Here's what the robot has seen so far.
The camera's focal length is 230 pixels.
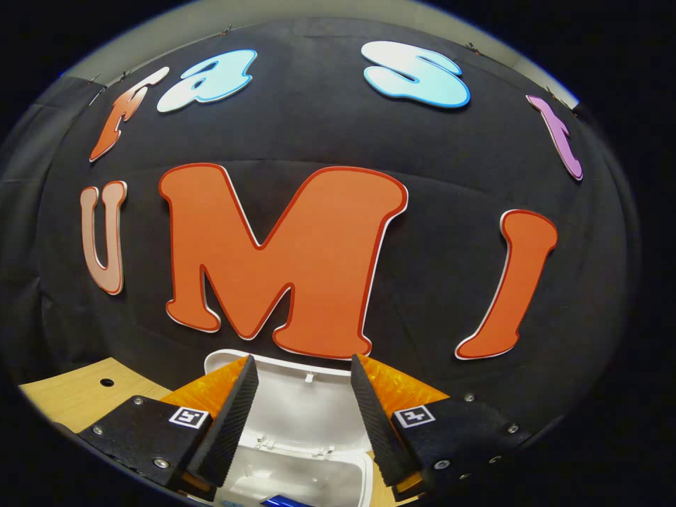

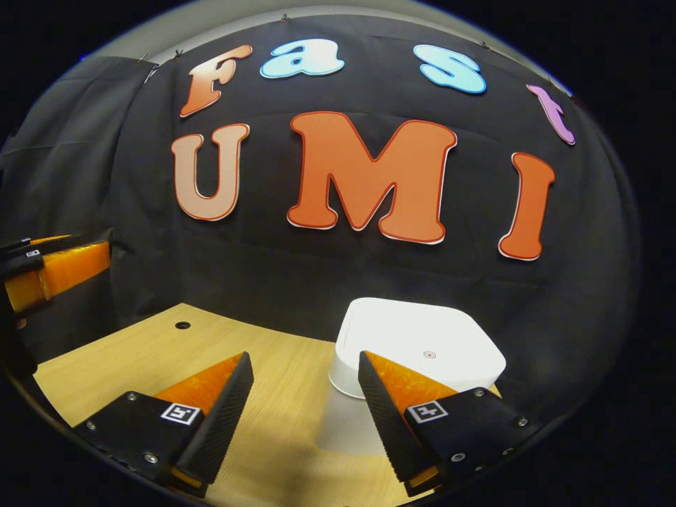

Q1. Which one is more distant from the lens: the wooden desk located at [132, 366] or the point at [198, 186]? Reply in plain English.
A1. In terms of distance to the camera, between the wooden desk located at [132, 366] and the point at [198, 186] the larger belongs to the point at [198, 186].

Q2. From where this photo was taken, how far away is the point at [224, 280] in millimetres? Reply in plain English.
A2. The estimated depth of the point at [224, 280] from the camera is 580 millimetres.

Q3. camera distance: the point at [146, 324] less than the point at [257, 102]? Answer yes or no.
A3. no

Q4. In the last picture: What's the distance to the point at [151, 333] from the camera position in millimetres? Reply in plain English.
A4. The point at [151, 333] sits 431 millimetres from the camera.

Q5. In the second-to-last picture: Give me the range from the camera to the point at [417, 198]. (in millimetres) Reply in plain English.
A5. Measured from the camera, the point at [417, 198] is 258 millimetres away.

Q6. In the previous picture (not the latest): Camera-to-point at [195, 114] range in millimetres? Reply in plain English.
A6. The z-distance from the camera to the point at [195, 114] is 237 millimetres.

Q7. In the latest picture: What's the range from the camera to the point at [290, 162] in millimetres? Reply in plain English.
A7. The image puts the point at [290, 162] at a depth of 426 millimetres.

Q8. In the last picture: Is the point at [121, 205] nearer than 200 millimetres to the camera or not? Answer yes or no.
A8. no

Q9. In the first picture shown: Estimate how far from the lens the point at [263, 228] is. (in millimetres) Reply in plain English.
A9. The camera sees the point at [263, 228] at a depth of 260 millimetres.

